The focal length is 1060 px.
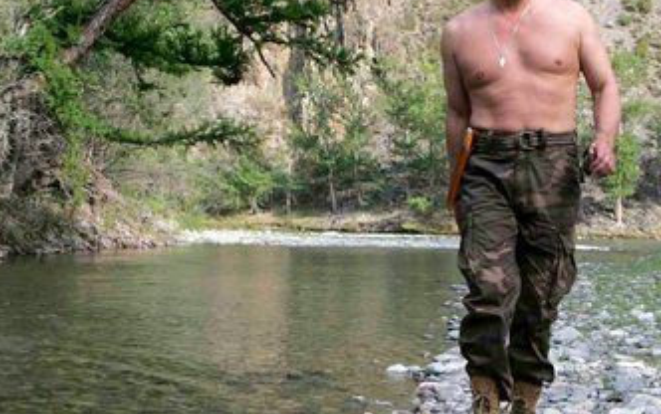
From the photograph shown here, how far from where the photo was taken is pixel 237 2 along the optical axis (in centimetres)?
1860

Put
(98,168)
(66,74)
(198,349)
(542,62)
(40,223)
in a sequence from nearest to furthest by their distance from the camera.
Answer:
(542,62), (198,349), (66,74), (40,223), (98,168)

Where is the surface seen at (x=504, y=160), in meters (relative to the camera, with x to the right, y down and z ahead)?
(0.84, -0.23, 5.26)

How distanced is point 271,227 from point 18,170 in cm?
5230

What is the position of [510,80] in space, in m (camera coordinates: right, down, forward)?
(0.87, -0.62, 5.23)

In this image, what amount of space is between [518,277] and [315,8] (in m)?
13.4

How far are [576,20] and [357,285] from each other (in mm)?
12747

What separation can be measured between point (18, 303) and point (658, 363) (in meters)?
7.08

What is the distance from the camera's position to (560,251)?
530 centimetres

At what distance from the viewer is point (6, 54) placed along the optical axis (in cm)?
1676

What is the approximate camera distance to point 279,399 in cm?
706

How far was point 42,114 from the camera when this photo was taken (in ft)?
64.7

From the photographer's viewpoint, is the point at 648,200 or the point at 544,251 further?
the point at 648,200

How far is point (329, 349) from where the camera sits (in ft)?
31.3

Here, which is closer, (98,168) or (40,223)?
(40,223)

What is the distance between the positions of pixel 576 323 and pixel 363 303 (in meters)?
3.52

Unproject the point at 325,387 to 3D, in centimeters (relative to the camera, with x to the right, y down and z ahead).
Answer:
(-5, 126, 758)

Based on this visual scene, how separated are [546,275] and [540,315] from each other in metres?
0.20

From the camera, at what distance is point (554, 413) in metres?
6.52

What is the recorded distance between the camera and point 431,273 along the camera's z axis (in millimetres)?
22047

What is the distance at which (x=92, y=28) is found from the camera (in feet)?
59.1

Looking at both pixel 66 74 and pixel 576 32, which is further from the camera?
pixel 66 74

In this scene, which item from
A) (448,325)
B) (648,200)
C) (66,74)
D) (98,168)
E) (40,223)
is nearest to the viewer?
(448,325)
